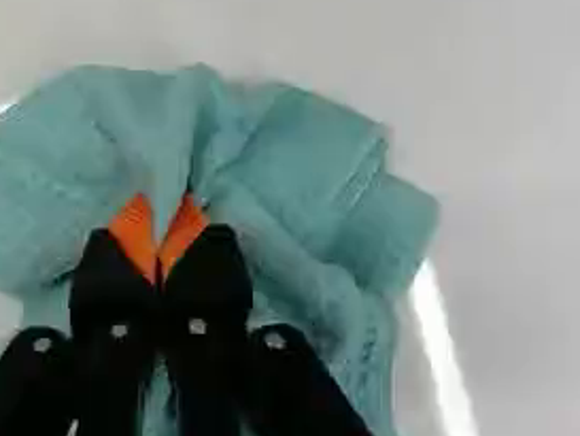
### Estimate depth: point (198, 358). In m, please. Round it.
0.13

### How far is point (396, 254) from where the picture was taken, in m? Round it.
0.22

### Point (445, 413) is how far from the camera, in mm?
262

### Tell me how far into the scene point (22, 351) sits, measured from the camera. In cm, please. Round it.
12

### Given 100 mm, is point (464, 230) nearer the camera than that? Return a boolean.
false

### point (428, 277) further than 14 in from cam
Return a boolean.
false

